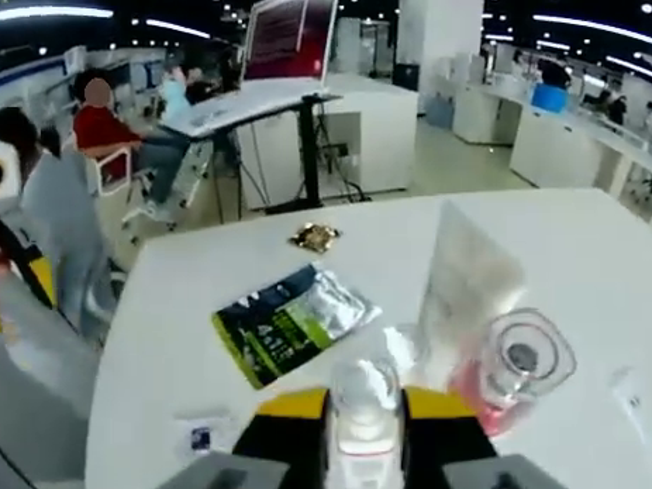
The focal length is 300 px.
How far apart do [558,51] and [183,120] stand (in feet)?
18.567

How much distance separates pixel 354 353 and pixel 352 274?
0.117m

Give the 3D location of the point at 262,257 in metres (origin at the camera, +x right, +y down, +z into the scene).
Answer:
(-0.089, 0.017, 0.406)

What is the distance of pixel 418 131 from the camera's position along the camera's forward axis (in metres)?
3.513

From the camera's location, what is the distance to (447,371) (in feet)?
0.436

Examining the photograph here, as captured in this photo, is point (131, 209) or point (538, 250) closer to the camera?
point (538, 250)

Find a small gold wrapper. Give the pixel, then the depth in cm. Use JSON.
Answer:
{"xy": [314, 237], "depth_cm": 43.4}

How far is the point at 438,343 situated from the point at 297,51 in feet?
1.842

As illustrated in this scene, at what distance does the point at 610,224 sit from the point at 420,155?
2.492m

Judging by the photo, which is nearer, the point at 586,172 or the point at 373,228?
the point at 373,228

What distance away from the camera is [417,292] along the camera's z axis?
33.5 centimetres

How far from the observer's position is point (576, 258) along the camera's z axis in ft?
1.174

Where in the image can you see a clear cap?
[364, 406]

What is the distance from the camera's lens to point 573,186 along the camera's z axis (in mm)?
1801

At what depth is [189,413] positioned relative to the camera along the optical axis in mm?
224

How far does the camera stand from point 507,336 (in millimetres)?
96

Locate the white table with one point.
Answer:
(627, 265)

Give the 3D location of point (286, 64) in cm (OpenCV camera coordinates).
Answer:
(-9.1, -36.6, 51.8)

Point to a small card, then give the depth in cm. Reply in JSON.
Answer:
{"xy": [195, 436], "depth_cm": 20.4}

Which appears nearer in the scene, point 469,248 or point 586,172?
point 469,248

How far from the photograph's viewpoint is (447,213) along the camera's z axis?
0.422ft
